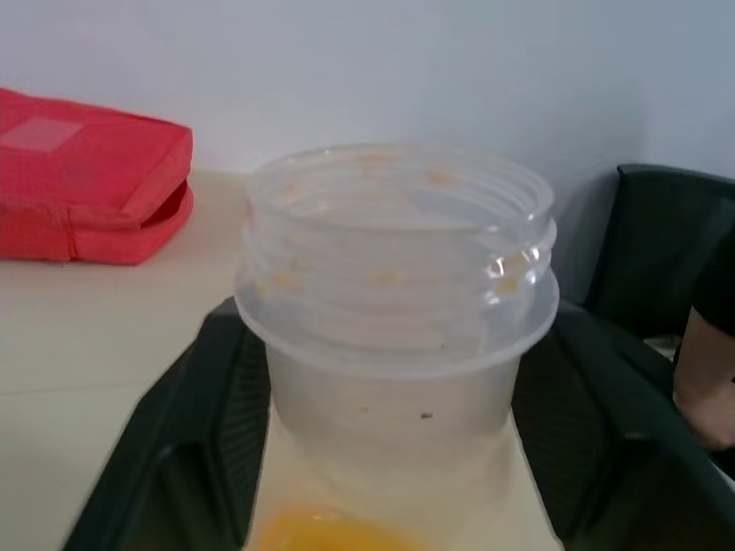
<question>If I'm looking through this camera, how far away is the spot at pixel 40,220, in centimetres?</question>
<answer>35.1 cm.</answer>
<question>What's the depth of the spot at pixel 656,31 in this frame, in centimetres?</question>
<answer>76.1 cm.</answer>
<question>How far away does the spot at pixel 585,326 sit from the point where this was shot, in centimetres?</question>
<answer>7.3 cm.</answer>
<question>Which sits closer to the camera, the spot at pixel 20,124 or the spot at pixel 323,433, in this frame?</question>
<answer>The spot at pixel 323,433.</answer>
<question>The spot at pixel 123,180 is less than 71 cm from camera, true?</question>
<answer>Yes.</answer>
